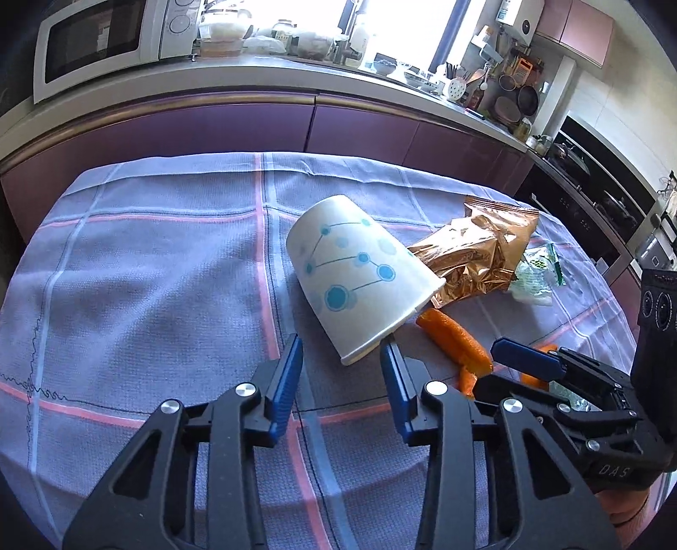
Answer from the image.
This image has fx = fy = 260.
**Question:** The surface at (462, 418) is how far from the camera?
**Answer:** Around 6.2 cm

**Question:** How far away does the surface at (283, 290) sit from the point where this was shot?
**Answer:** Around 15.8 cm

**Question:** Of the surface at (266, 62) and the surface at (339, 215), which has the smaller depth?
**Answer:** The surface at (339, 215)

